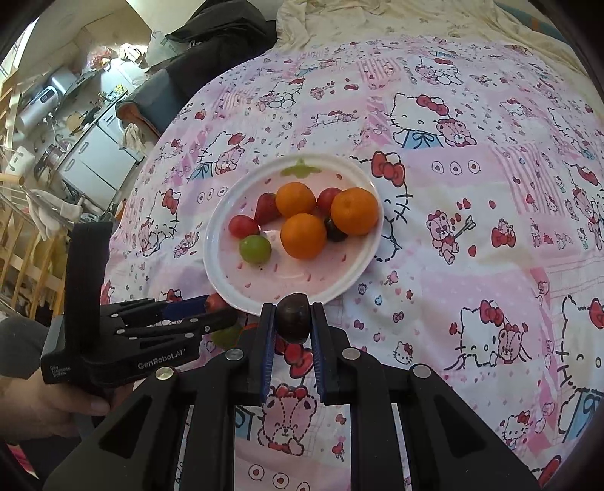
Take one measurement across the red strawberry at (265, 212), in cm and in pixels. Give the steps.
Real size ≈ 3.2 cm
Endpoints: (261, 195), (268, 222)
Size in the image = √((268 − 261)² + (222 − 195)²) = 28 px
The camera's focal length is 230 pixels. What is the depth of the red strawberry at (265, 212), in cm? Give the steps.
Depth = focal length × real size ÷ size in the image = 230 × 3.2 ÷ 28 = 26.3 cm
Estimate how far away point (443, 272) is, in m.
0.168
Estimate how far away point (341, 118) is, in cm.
29.8
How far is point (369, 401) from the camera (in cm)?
5.3
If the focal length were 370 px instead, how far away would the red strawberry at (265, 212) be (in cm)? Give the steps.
Depth = focal length × real size ÷ size in the image = 370 × 3.2 ÷ 28 = 42.3 cm
